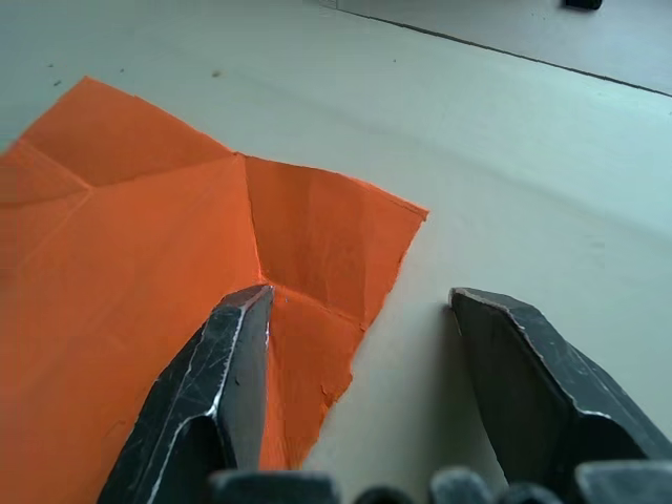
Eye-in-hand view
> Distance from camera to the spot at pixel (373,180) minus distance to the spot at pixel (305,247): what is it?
0.020 m
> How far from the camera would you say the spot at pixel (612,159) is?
0.124 m
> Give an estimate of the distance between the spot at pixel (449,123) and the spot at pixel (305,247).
0.069 m
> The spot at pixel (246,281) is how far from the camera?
0.110 m
